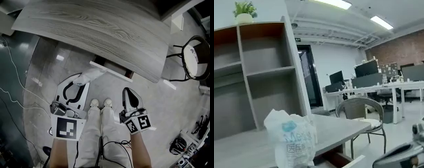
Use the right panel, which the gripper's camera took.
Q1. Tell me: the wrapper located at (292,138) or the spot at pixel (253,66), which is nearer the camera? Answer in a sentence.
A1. Between the spot at pixel (253,66) and the wrapper located at (292,138), the nearer to the camera turns out to be the wrapper located at (292,138).

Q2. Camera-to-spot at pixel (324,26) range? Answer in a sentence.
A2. The spot at pixel (324,26) is at a depth of 3.65 m.

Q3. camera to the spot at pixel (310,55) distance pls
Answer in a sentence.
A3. The spot at pixel (310,55) has a depth from the camera of 4.34 m.

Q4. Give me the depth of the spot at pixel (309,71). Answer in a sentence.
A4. The photo places the spot at pixel (309,71) at a depth of 4.52 m.

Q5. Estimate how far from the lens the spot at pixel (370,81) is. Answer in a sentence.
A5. The z-distance from the camera to the spot at pixel (370,81) is 2.47 m.

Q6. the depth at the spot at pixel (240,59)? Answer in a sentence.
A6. Along the camera's viewing axis, the spot at pixel (240,59) is 0.51 m out.

